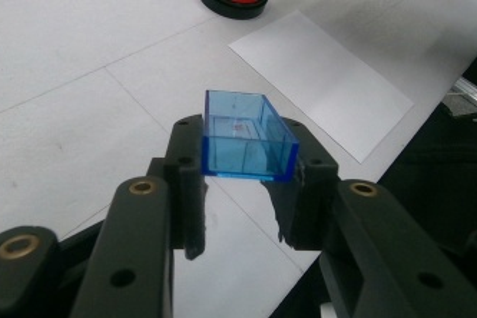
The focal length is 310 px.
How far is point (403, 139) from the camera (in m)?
0.263
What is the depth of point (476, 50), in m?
0.360
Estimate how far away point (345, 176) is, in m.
0.230
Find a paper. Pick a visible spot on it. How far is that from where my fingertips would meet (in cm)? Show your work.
Where the fingertips would meet: pixel (228, 158), depth: about 10.8 cm
Paper: pixel (354, 103), depth: about 27.1 cm
Forward = object depth - fingertip depth = 27.1 - 10.8 = 16.3 cm
Right of the fingertips: about 11.7 cm
Down from the fingertips: about -5.5 cm
Total distance = sqrt(forward^2 + right^2 + down^2) = sqrt(16.3^2 + 11.7^2 + (-5.5)^2) = 20.8 cm
